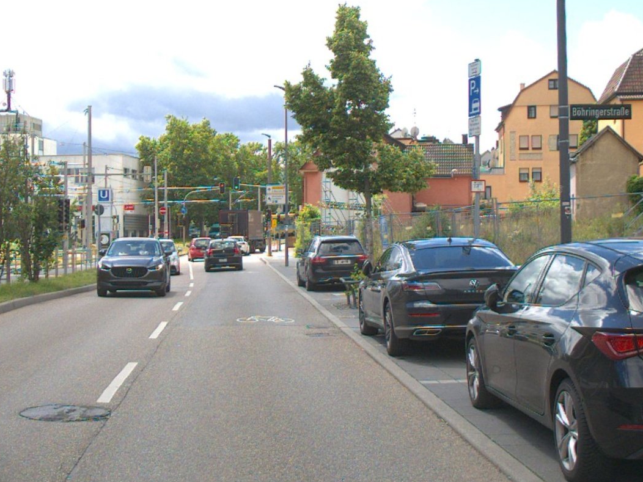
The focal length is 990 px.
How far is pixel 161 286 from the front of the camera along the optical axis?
2573 centimetres

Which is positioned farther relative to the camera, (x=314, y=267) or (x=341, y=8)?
(x=314, y=267)

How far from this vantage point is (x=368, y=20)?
813 inches

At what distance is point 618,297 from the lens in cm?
615

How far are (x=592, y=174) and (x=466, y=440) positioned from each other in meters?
49.9

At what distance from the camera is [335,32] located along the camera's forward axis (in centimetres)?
2094

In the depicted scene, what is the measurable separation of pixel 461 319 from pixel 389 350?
1.68m

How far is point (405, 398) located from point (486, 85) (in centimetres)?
786

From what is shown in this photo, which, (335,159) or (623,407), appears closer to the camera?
(623,407)

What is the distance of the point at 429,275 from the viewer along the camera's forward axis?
39.2 ft

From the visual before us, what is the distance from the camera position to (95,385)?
10.1 meters

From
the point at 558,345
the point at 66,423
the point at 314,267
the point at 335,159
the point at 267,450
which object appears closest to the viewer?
the point at 558,345

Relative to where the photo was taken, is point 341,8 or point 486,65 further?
point 341,8

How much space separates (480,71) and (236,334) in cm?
578

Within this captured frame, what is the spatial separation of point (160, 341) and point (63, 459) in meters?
7.71

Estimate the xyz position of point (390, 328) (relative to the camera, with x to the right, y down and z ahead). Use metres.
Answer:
(0.89, 1.10, 13.00)

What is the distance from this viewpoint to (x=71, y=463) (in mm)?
6773

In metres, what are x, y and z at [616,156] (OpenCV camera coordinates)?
(16.05, -4.41, 55.02)

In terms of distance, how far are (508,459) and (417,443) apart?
0.80 m

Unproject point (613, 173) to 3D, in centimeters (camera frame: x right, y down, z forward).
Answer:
(1603, -353, 5550)

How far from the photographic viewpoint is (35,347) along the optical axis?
13096 millimetres

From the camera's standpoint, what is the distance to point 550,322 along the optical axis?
680 cm

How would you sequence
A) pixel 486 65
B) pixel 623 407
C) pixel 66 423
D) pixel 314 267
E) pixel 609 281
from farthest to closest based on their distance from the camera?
1. pixel 314 267
2. pixel 486 65
3. pixel 66 423
4. pixel 609 281
5. pixel 623 407
